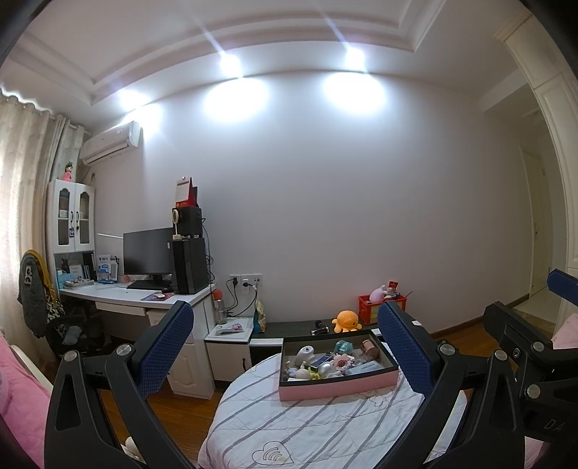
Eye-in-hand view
Can you tell me whether the white desk located at (144, 299) or the striped white cover located at (307, 426) is closer to the camera? Tell me briefly.
Looks like the striped white cover.

What is the range offset of the point at (433, 114) behind the pink box located at (336, 390)? Tell me briefly.
The gap is 1.19 m.

The copper jar located at (370, 348) or the point at (346, 111): which one is farther away from the camera? Tell me briefly.
I think the point at (346, 111).

How far off is the point at (255, 56) from whoever took this picture? Tell me briefly.
It's 1.41 m away.

distance camera the point at (202, 250)
Tell me briefly.
1.54 m.

distance from the white desk located at (144, 299) to the striped white cover located at (307, 426)? Tell me briefly.
Around 1.27 m.

What's the distance to the point at (129, 215) from the camera position? Tell me briefly.
The depth is 1.72 m.

Estimate, in the real 3D scene, the distance from the point at (129, 215) to the point at (202, 250). Tell me briefly.
~0.93 m

